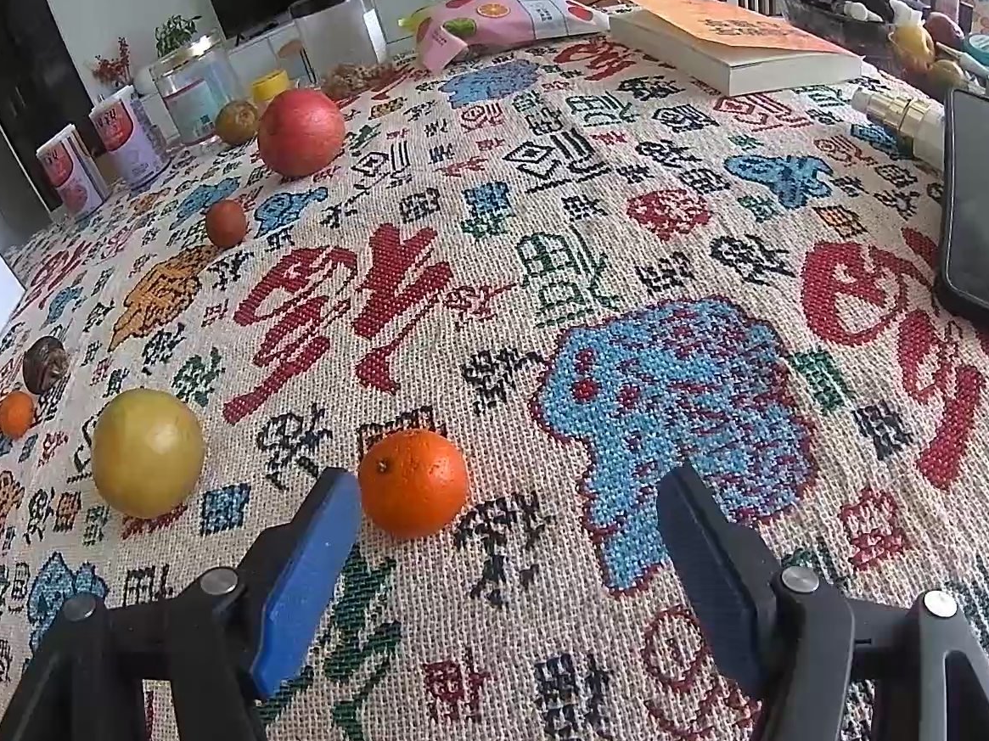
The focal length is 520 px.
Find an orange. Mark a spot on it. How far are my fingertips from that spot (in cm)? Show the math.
Where the fingertips would meet: pixel (510, 483), depth ≈ 12.9 cm
Orange: pixel (415, 482), depth ≈ 14.2 cm
Ahead = object depth − fingertip depth = 14.2 − 12.9 = 1.3 cm
Right of the fingertips ≈ -2.6 cm
Down from the fingertips ≈ 0.4 cm
Distance = √(ahead² + right² + down²) = √(1.3² + (-2.6)² + 0.4²) = 2.9 cm
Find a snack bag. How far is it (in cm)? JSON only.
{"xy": [507, 15], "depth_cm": 44.7}
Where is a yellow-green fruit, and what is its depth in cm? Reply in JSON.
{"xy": [148, 452], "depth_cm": 15.6}
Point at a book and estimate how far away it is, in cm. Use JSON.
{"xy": [736, 41], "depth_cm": 31.0}
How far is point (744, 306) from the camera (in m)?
0.185
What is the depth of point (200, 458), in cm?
17.8
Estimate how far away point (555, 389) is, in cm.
18.1
